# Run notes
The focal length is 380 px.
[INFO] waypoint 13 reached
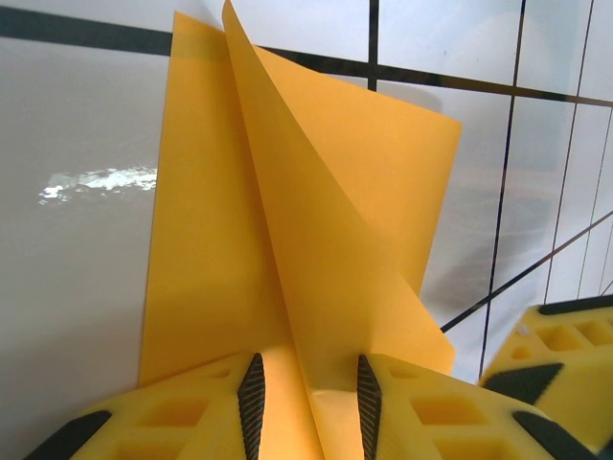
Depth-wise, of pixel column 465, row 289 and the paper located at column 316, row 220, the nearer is the paper located at column 316, row 220.
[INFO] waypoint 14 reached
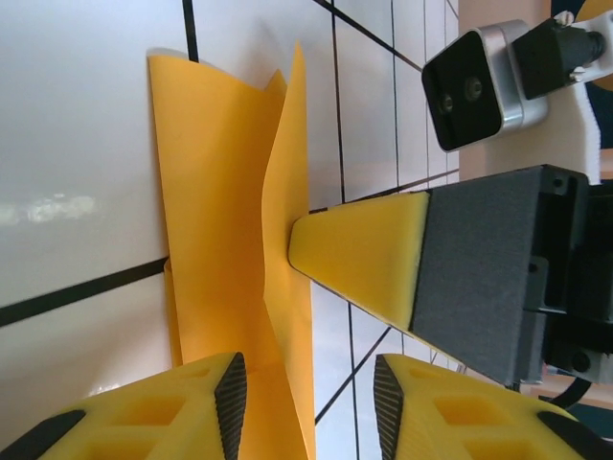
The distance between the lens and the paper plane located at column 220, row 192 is 4.8 inches.
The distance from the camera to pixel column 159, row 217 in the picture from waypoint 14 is 4.1 inches.
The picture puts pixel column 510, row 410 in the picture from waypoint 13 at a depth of 2.5 inches.
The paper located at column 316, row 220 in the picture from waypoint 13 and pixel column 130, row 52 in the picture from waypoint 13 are 1.9 inches apart.
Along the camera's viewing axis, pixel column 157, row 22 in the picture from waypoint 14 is 4.0 inches out.
